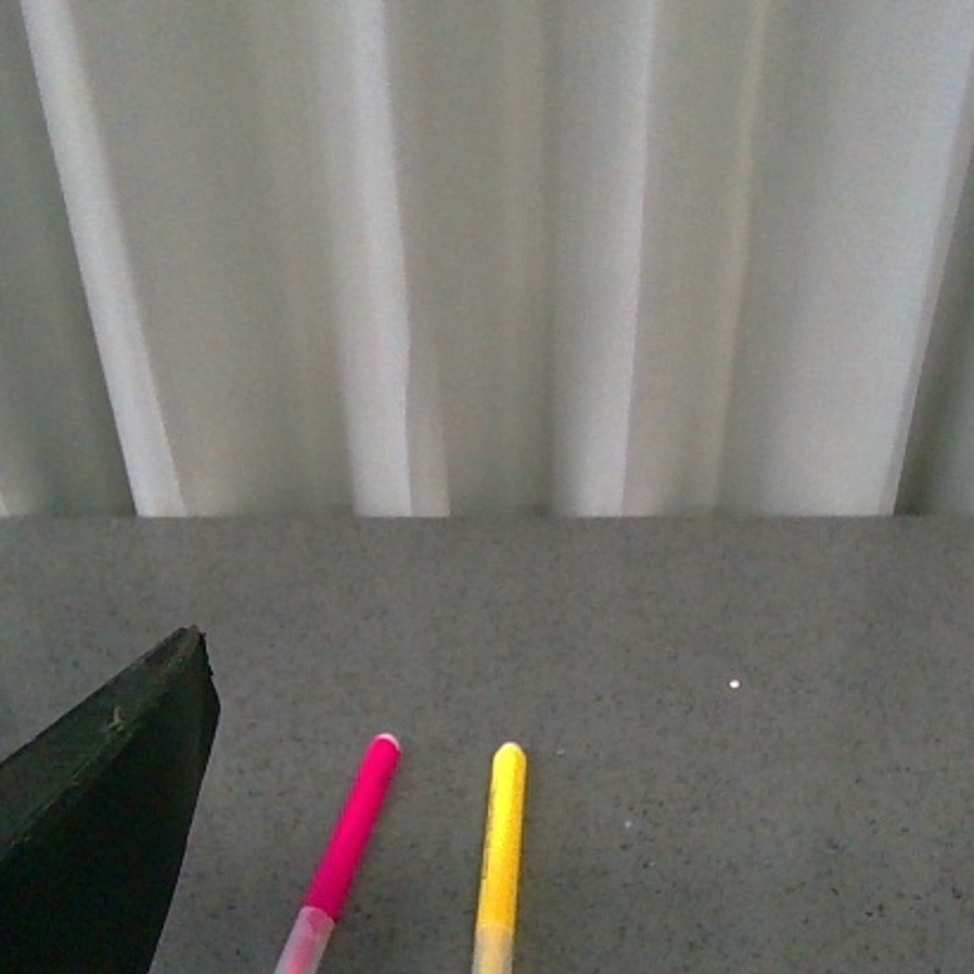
**Question:** what's the in-plane offset to the pink pen near column 311, row 913 from the tool tip's line
**Answer:** To aim the arm at the pink pen near column 311, row 913, jog it 8.6 cm to the left and 27.7 cm down.

**Question:** Distance of the pink pen near column 311, row 913 from the lens?
**Answer:** The range from the camera to the pink pen near column 311, row 913 is 37.3 cm.

